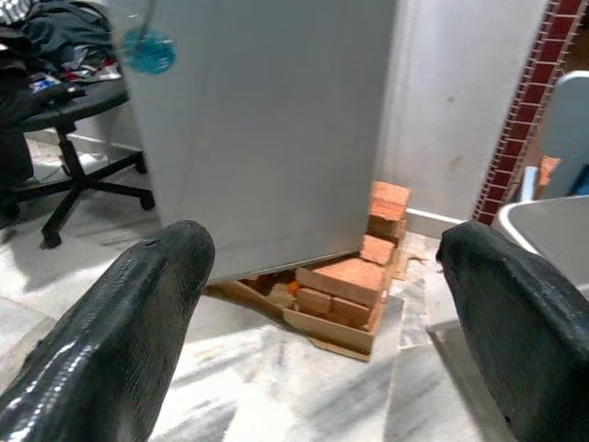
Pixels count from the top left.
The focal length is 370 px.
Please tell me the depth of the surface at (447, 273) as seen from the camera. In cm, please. 10.0
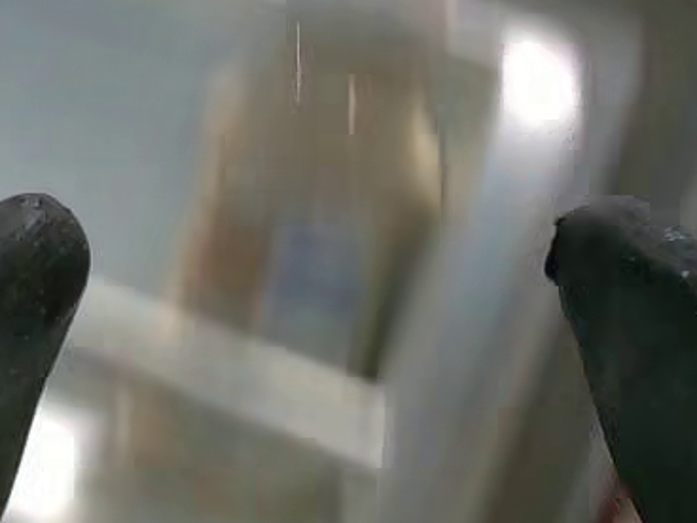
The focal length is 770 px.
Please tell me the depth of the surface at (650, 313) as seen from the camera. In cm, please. 8.5
